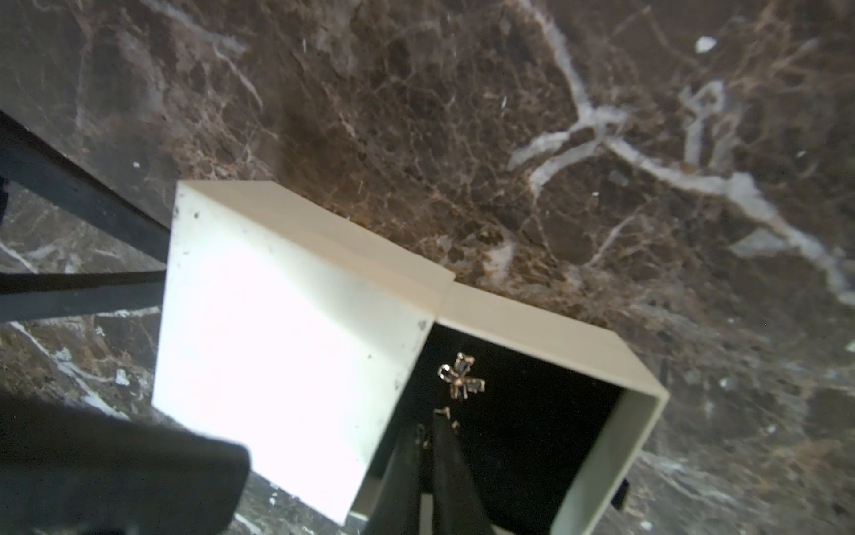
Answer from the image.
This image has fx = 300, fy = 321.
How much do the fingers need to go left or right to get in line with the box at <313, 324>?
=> It's 3.2 centimeters to the left.
